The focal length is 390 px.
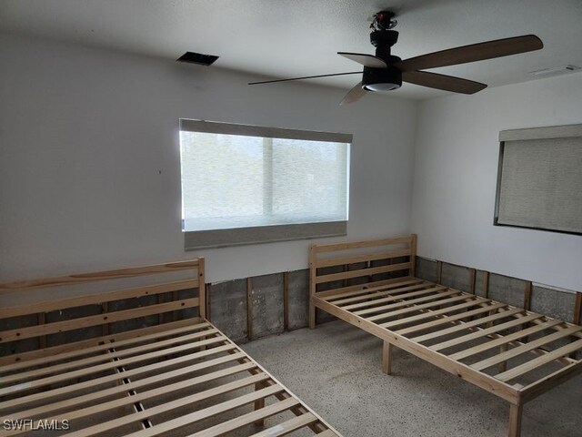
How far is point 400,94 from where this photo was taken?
380 cm

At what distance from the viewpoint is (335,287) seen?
381 cm

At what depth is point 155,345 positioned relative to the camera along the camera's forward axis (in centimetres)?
253

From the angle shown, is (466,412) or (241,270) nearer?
(466,412)

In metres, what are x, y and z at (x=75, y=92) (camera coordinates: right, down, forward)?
(-1.37, -0.80, 2.46)

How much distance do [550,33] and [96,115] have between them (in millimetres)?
2746

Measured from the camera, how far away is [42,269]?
2463mm

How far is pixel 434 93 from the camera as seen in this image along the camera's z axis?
3.71 meters

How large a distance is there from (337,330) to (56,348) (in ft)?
7.38

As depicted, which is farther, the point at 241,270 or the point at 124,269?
the point at 241,270

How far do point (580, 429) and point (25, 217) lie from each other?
3525mm

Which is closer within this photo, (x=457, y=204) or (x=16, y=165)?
(x=16, y=165)

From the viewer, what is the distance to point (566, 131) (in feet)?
9.62

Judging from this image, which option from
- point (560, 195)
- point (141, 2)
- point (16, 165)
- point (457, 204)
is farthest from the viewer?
point (457, 204)

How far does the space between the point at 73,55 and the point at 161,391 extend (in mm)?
2086

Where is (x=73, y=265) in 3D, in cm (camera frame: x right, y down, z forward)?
(-144, 31, 256)

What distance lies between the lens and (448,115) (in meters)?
3.82

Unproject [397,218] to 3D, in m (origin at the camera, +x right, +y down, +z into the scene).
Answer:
(1.15, 0.00, 4.16)

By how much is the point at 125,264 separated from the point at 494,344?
8.45ft

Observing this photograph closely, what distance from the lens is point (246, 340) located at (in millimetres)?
3307

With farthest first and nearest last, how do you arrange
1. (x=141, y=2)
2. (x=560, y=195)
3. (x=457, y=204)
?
(x=457, y=204)
(x=560, y=195)
(x=141, y=2)

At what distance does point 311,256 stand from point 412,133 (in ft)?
5.86

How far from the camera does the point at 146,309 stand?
2703mm
